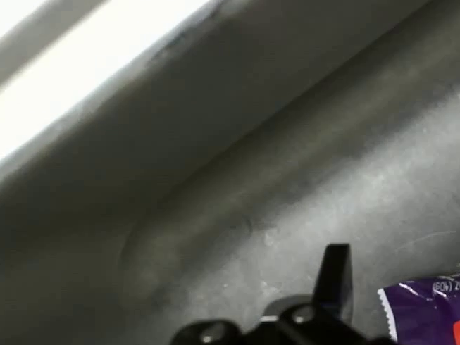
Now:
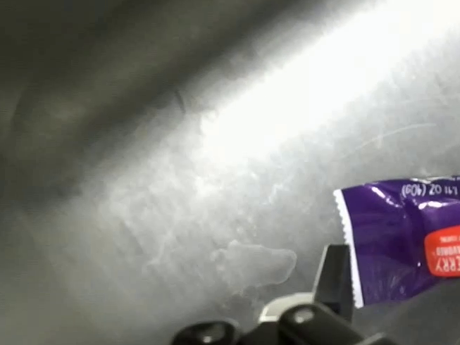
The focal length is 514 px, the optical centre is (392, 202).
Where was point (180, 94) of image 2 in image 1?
[248, 217]
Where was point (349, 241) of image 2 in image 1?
[392, 330]
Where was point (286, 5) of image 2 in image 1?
[333, 146]
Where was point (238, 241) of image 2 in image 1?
hidden
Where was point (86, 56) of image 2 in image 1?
[180, 196]
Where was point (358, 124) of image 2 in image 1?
[392, 233]
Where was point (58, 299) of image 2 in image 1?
out of view
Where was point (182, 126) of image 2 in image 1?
[250, 241]
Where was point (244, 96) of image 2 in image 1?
[300, 215]
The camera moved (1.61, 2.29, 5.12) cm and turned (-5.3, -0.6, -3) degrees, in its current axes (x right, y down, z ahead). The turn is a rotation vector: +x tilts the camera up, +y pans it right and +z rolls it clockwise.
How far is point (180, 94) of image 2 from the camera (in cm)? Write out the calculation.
Match in image 1: (248, 217)
Lens distortion: small
Without the rotation = (248, 217) rotated by (5.3, 0.6, 3) degrees = (254, 162)
Parallax in x = 254 - 180 = 74 px
Pixels from centre = 254 - 392 = -138 px
Depth = (focal length * move right - pixels from centre * move ahead) / parallax = (514 * 1.61 - (-138) * 5.12) / 74 = (827.54 - (-706.56)) / 74 = 1534.1 / 74 = 20.7 cm
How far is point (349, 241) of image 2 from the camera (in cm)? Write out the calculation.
Match in image 1: (392, 330)
Lens distortion: small
Without the rotation = (392, 330) rotated by (5.3, 0.6, 3) degrees = (392, 280)
Parallax in x = 392 - 349 = 43 px
Pixels from centre = 392 - 392 = 0 px
Depth = (focal length * move right - pixels from centre * move ahead) / parallax = (514 * 1.61 - 0 * 5.12) / 43 = (827.54 - 0) / 43 = 827.54 / 43 = 19.2 cm
